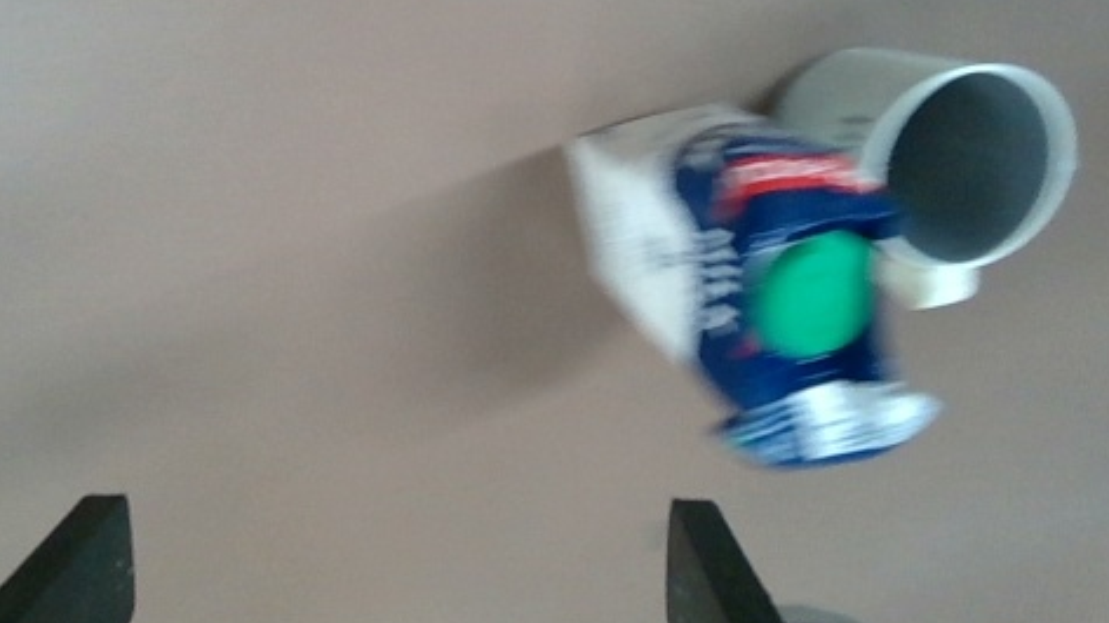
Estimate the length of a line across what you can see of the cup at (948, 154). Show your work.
Physical size ≈ 9.8 cm
Endpoints: (880, 50), (1012, 250)
Apparent size = sqrt((1012 - 880)^2 + (250 - 50)^2) = 240 px
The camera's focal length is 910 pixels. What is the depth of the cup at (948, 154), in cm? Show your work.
Depth = focal length * physical size / apparent size = 910 * 9.8 / 240 = 37.2 cm
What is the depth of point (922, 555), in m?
0.520
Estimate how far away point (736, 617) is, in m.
0.117
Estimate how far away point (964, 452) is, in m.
0.503
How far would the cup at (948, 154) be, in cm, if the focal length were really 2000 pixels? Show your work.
Depth = focal length * physical size / apparent size = 2000 * 9.8 / 240 = 81.7 cm
